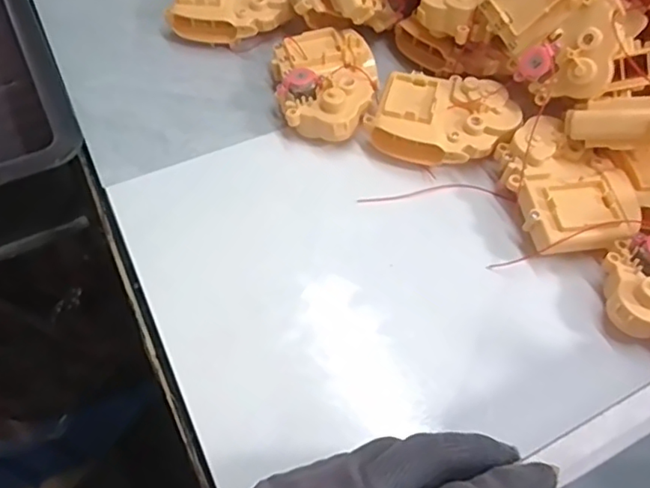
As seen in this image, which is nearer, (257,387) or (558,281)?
(257,387)

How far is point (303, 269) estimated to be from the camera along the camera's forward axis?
364 millimetres

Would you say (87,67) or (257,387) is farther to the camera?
(87,67)

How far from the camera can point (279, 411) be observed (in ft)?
1.04

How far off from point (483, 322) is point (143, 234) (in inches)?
8.62

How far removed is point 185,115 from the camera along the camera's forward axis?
42.9 cm

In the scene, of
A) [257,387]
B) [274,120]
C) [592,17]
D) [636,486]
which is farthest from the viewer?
[274,120]

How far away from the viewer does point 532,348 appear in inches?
13.37

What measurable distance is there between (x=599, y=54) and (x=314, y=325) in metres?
0.24

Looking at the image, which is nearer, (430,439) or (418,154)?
(430,439)

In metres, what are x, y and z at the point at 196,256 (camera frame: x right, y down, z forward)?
(-0.081, 0.008, 0.369)

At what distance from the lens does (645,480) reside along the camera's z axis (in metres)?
0.23

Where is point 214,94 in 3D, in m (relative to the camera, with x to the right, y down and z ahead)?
(-0.083, -0.112, 0.440)

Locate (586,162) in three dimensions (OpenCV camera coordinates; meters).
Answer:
(0.175, -0.054, 0.382)

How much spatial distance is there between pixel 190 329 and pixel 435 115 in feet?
0.70

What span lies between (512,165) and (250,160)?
17.9cm

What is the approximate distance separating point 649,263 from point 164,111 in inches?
13.36

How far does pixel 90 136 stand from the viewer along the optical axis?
0.41m

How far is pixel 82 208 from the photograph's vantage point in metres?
0.43

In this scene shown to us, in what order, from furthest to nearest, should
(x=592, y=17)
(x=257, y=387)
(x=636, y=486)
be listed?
(x=592, y=17)
(x=257, y=387)
(x=636, y=486)

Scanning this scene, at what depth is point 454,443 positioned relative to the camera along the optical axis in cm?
23.5

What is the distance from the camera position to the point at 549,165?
37.6 centimetres

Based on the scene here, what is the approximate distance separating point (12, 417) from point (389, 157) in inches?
18.42
